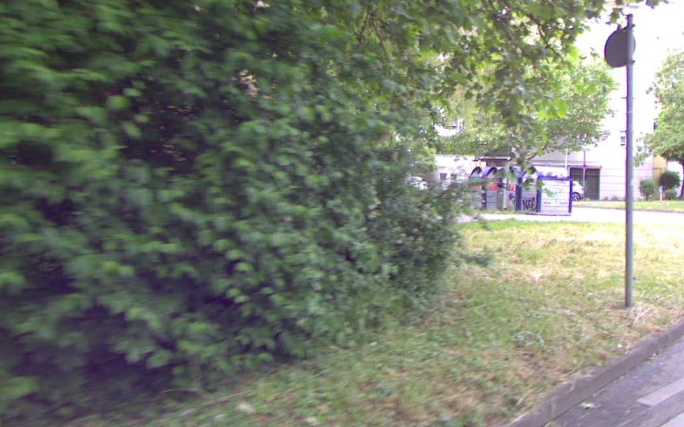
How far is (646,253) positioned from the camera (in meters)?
11.2

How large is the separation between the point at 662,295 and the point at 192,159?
20.9ft

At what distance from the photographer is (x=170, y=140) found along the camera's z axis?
3370mm

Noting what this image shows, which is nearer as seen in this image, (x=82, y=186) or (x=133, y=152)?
(x=82, y=186)

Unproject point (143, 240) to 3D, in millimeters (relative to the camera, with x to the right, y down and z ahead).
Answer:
(-974, 125, 3171)

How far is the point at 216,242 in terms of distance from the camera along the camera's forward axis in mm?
3184

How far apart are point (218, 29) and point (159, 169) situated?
2.84 ft

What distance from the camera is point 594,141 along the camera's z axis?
166ft

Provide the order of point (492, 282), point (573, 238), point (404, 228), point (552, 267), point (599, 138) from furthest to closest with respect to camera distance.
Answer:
point (599, 138) > point (573, 238) > point (552, 267) > point (492, 282) > point (404, 228)

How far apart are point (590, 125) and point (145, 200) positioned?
5211 cm

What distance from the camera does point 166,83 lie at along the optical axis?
9.87 feet

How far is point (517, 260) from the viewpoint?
1039 cm

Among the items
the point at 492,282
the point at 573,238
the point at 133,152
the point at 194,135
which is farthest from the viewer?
the point at 573,238

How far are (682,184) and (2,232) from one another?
211 feet

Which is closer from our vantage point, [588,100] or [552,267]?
[552,267]

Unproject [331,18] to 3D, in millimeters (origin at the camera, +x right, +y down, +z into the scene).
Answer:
(-60, -1001, 3430)

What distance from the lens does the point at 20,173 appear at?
274 cm

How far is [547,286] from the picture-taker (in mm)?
7941

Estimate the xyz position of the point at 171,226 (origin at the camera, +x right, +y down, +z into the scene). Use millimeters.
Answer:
(-874, 61, 3310)

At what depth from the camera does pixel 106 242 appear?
118 inches

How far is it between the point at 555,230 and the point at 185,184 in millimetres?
13592

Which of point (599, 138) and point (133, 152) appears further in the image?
point (599, 138)

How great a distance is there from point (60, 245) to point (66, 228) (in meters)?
0.10
